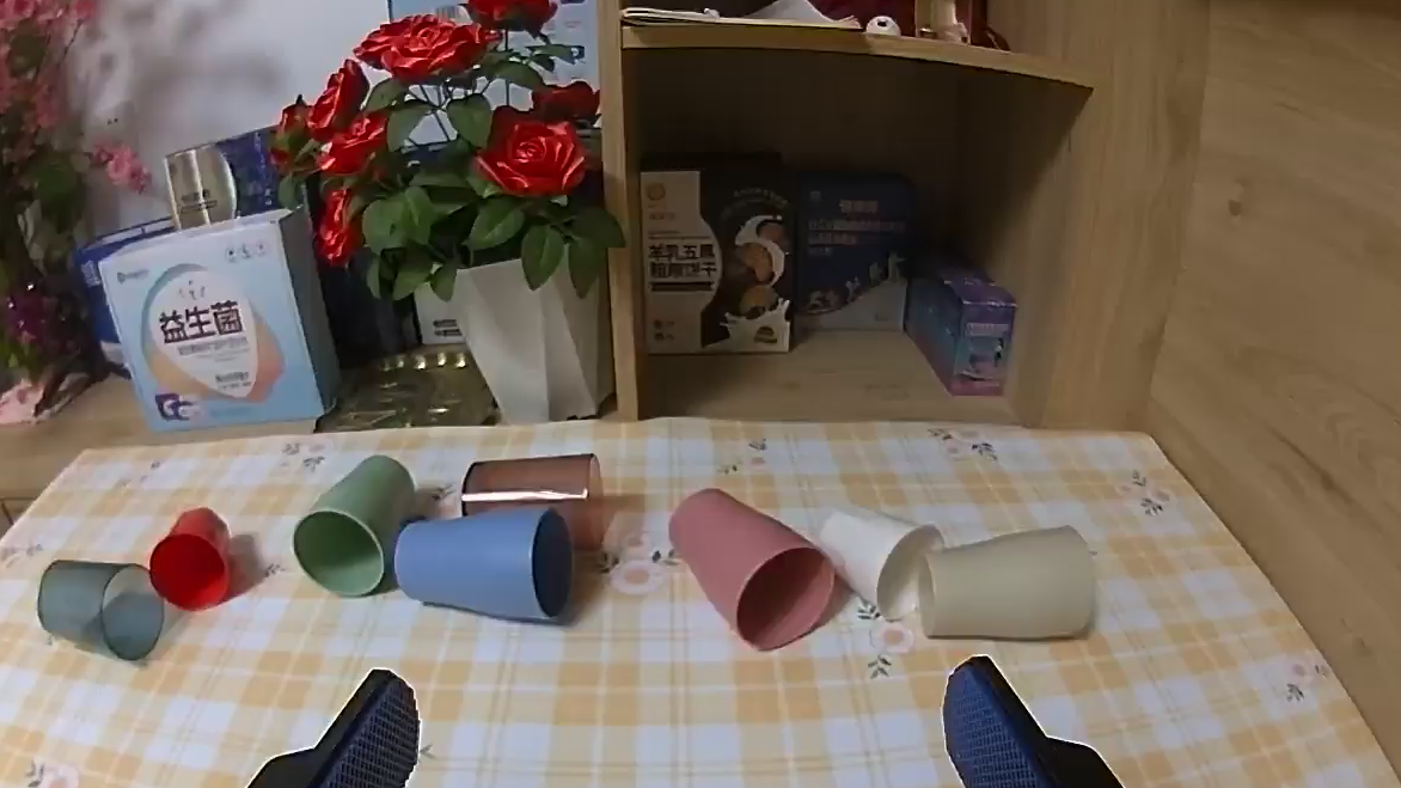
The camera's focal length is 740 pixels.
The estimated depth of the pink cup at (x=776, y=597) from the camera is 47cm.
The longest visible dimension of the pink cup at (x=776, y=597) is 12cm.
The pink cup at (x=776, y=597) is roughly 6cm across.
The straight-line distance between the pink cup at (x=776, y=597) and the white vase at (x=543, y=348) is 33cm.
